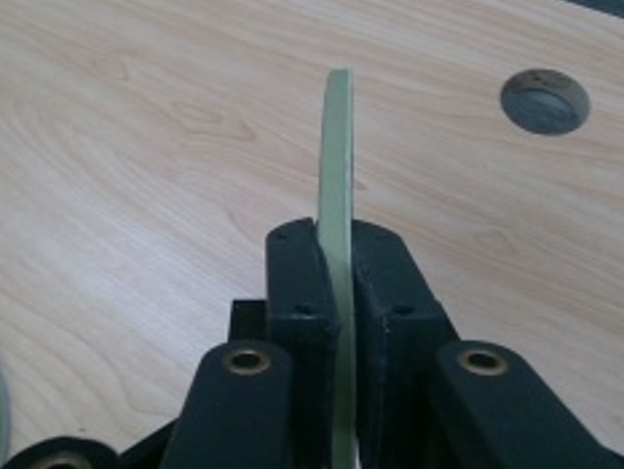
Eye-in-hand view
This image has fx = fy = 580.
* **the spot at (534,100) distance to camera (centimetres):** 35.7
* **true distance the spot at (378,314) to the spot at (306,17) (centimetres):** 34.3
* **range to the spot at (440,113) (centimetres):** 34.2
